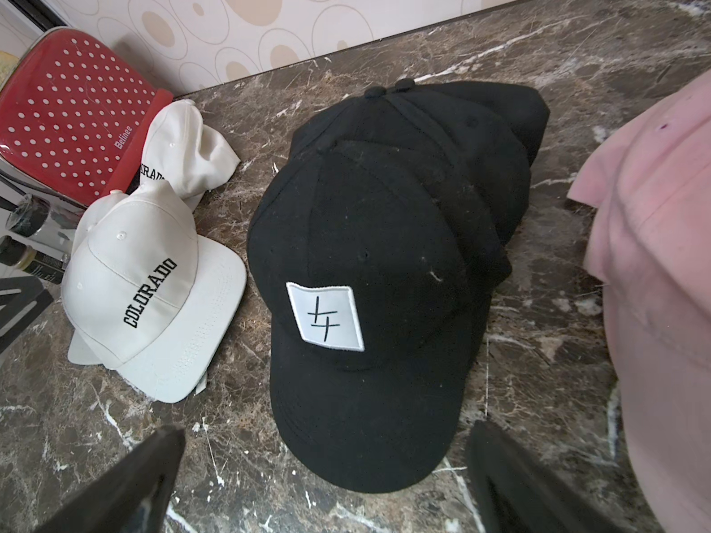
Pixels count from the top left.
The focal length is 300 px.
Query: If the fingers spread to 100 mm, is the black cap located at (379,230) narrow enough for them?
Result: no
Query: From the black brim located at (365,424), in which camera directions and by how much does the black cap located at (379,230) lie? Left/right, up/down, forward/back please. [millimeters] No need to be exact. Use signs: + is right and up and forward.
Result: [3, 123, -43]
